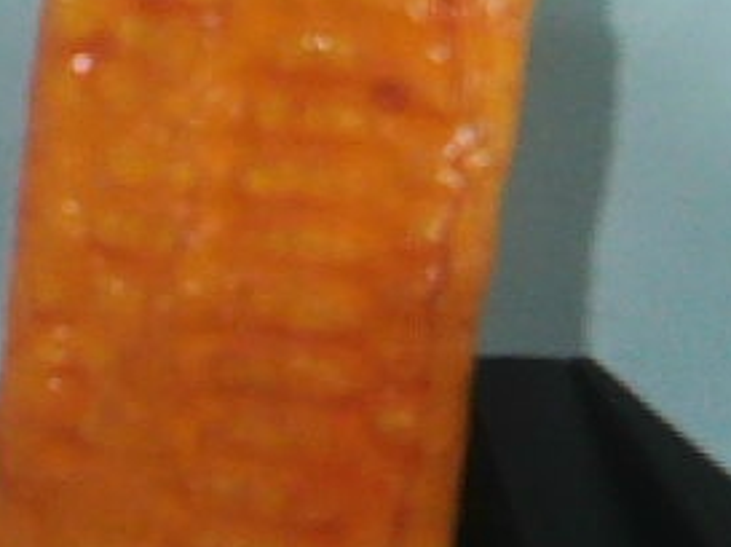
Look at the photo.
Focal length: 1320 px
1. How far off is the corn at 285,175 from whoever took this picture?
8.6 cm
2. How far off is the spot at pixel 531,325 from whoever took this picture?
15.0 cm
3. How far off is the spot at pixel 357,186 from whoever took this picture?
8.7 cm
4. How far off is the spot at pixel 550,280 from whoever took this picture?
14.9 cm
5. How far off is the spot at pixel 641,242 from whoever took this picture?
14.8 cm
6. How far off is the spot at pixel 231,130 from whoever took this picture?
8.5 cm
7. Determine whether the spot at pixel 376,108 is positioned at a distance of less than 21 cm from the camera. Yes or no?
Yes
